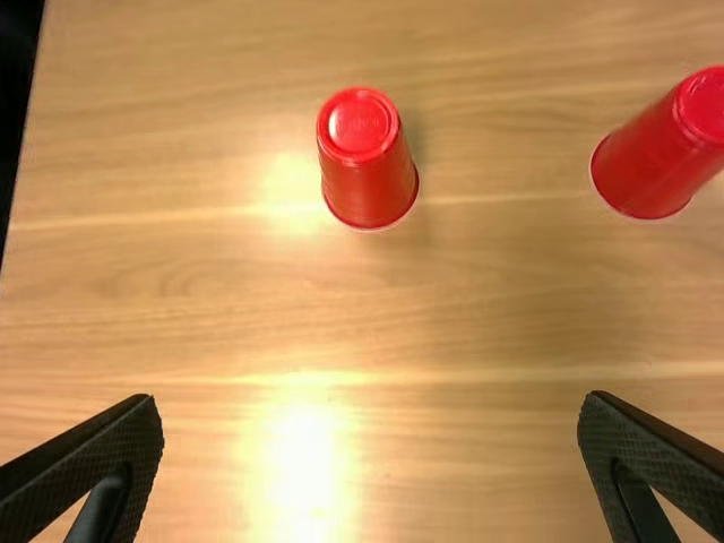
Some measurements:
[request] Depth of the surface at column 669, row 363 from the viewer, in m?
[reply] 0.376 m.
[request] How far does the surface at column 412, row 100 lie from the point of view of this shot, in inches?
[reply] 17.6 in.
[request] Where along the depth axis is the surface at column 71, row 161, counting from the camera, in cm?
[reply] 46.5 cm.
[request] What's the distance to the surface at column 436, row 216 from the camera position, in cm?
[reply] 42.0 cm.
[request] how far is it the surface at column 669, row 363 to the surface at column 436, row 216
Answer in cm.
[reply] 23.8 cm.
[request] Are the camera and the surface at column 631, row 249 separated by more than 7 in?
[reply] Yes.
